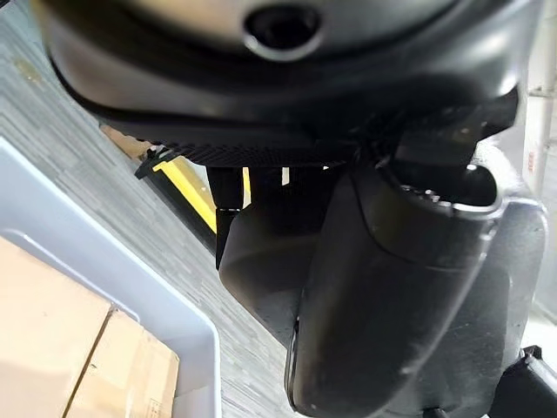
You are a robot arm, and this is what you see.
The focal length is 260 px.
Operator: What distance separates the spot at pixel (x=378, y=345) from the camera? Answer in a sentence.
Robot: Along the camera's viewing axis, the spot at pixel (x=378, y=345) is 0.075 meters out.
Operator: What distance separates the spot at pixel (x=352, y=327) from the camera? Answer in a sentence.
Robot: Along the camera's viewing axis, the spot at pixel (x=352, y=327) is 0.074 meters out.
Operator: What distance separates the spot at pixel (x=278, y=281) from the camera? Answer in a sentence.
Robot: Along the camera's viewing axis, the spot at pixel (x=278, y=281) is 0.104 meters out.
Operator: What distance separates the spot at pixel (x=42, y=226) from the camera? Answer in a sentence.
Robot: Along the camera's viewing axis, the spot at pixel (x=42, y=226) is 0.384 meters out.
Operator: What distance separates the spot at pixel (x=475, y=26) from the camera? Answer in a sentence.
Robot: Along the camera's viewing axis, the spot at pixel (x=475, y=26) is 0.039 meters out.
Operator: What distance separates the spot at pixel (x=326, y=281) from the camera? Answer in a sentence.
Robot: Along the camera's viewing axis, the spot at pixel (x=326, y=281) is 0.076 meters out.
